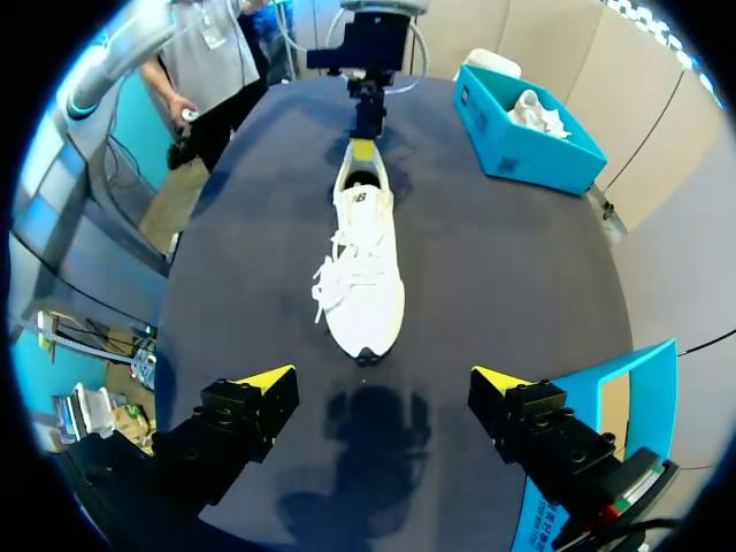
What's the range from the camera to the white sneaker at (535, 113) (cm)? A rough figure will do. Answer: 43 centimetres.
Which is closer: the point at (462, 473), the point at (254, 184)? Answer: The point at (462, 473).
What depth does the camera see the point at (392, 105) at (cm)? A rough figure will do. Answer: 54 centimetres.
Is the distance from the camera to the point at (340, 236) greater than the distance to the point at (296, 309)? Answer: No.
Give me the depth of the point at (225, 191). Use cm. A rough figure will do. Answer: 42 centimetres.
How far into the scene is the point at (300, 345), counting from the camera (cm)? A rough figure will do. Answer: 31 centimetres.
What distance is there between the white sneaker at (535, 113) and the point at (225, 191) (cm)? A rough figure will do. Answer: 79 centimetres.
